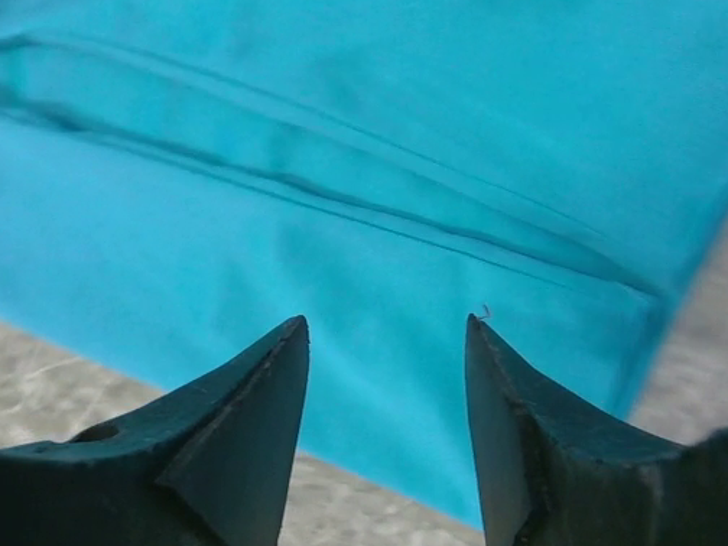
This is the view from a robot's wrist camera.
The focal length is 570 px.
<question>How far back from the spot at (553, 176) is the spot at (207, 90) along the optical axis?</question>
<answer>Approx. 1.6 inches</answer>
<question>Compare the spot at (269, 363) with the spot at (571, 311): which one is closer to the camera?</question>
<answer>The spot at (269, 363)</answer>
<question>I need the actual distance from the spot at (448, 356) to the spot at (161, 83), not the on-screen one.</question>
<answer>Approx. 6.7 inches</answer>
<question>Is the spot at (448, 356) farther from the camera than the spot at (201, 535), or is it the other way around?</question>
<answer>The spot at (448, 356)</answer>
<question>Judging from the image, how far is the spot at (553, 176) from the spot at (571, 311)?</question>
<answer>Approx. 2.0 inches</answer>
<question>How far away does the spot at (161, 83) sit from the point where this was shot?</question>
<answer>Approx. 9.9 inches</answer>
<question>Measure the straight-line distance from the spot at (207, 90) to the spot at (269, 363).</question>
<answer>Approx. 6.6 inches</answer>
